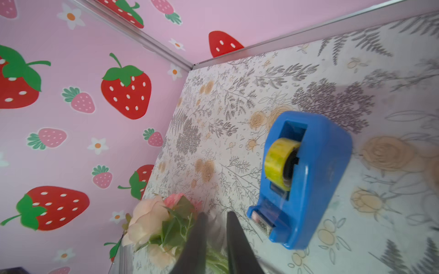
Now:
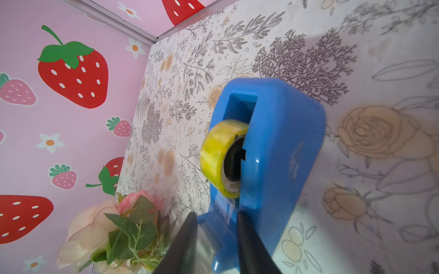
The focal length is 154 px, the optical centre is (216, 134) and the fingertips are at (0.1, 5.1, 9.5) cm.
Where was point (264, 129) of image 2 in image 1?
[313, 146]
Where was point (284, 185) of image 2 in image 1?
[323, 185]
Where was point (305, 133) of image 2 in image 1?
[338, 150]
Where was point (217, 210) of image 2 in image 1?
[269, 202]
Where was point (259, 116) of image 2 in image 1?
[310, 138]
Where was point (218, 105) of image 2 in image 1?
[273, 127]
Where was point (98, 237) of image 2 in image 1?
[155, 224]
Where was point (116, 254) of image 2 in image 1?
[167, 240]
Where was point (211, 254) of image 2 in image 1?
[267, 230]
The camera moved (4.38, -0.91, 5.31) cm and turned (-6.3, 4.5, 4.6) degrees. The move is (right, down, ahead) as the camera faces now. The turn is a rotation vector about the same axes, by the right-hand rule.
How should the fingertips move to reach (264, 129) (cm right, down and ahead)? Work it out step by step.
Match in image 1: (313, 146)
Lens distortion: small
With the camera's turn undone = (313, 146) rotated by (6.3, -4.5, -4.6) degrees = (297, 122)
Disparity in x = 297 − 264 = 33 px
Pixels from centre = 297 − 216 = 81 px
Depth = (focal length × move right − pixels from centre × move ahead) ÷ disparity = (154 × 4.38 − 81 × 5.31) ÷ 33 = (674.52 − 430.11) ÷ 33 = 244.41 ÷ 33 = 7.4 cm
Right of the camera = (x − centre x) × depth ÷ focal length = (264 − 216) × 7.4 ÷ 154 = 2.3 cm
Down from the camera = (y − centre y) × depth ÷ focal length = (129 − 134) × 7.4 ÷ 154 = -0.2 cm
Offset = (right, down, depth) − fingertips = (2.3, -0.2, 7.4) − (0.1, 5.1, 9.5) = (2.2, -5.3, -2.1) cm
Would closing now pinch that exact spot? no
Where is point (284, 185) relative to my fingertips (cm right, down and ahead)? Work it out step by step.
Match in image 1: (323, 185)
Lens distortion: small
With the camera's turn undone = (323, 185) rotated by (6.3, -4.5, -4.6) degrees = (306, 157)
Disparity in y = 157 − 185 = -28 px
Pixels from centre = 157 − 134 = 23 px
Depth = (focal length × move down − pixels from centre × move ahead) ÷ disparity = (154 × (-0.91) − 23 × 5.31) ÷ (-28) = (-140.14 − 122.13) ÷ (-28) = -262.27 ÷ (-28) = 9.4 cm
Right of the camera ≈ 4.1 cm
Down from the camera ≈ 2.9 cm
Offset = (right, down, depth) − fingertips = (4.1, 2.9, 9.4) − (0.1, 5.1, 9.5) = (4.0, -2.2, -0.1) cm
Would closing now pinch that exact spot? no
